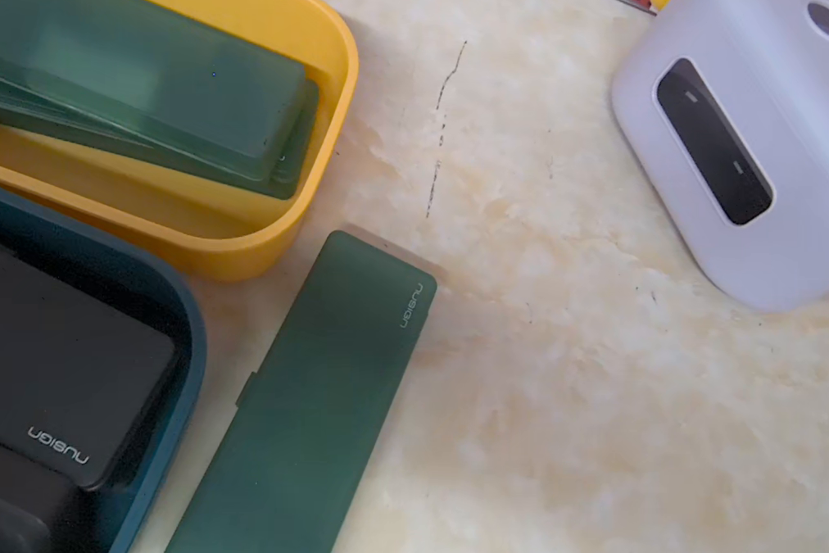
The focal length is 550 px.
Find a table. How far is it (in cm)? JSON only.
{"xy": [545, 472], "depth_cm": 31.1}
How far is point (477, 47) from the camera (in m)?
0.416
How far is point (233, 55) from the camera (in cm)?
30.8
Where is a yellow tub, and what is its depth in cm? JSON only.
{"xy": [230, 250], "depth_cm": 26.5}
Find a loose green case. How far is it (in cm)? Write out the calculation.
Location: (290, 444)
Edges: (234, 414), (362, 476)
Span in pixels = √((362 - 234)² + (476 - 414)²) = 142 px
Actual span ≈ 7.0 cm
Depth = focal length · actual span / span in pixels = 550 · 7.0 / 142 = 27.1 cm
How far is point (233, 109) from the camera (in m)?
0.295
